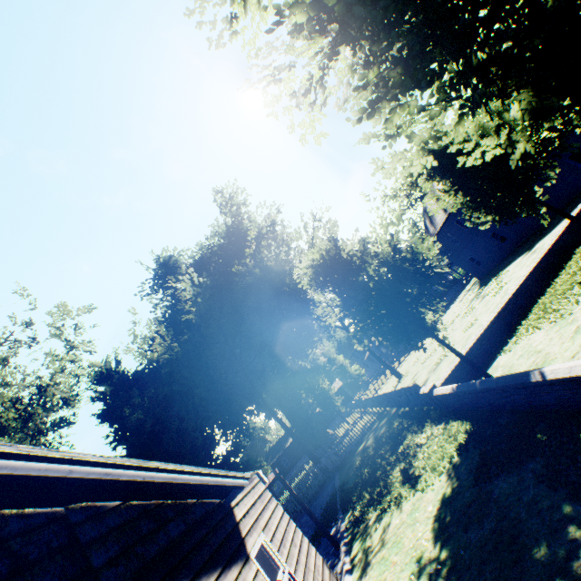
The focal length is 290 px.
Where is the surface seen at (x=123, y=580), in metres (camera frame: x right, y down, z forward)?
(-1.70, 2.94, 2.94)

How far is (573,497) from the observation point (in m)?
4.03

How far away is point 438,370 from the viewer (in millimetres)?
17125

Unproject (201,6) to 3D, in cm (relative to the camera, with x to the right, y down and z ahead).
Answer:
(-112, -358, 366)

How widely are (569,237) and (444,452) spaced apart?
11037mm

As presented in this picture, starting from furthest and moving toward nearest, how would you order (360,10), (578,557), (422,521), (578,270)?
1. (578,270)
2. (422,521)
3. (578,557)
4. (360,10)

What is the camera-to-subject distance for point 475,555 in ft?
15.5

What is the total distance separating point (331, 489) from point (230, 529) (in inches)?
598

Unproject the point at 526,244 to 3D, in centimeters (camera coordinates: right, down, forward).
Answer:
(1937, -376, 2380)

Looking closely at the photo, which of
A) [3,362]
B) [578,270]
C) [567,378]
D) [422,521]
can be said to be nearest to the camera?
[567,378]

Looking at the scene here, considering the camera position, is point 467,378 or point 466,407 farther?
point 467,378

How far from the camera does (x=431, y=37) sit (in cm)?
285

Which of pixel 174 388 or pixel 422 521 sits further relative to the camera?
pixel 174 388

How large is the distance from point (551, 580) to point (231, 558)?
428 centimetres

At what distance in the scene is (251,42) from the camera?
13.8ft

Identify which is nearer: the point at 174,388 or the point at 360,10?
the point at 360,10

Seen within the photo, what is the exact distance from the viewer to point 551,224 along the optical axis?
21047 millimetres

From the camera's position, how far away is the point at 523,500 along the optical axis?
15.5ft

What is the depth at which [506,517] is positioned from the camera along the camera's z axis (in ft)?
15.6

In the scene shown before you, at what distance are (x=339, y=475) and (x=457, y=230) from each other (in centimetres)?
2700

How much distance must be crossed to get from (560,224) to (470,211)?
11514mm

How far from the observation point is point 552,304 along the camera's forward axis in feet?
31.4

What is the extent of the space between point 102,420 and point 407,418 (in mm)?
30891
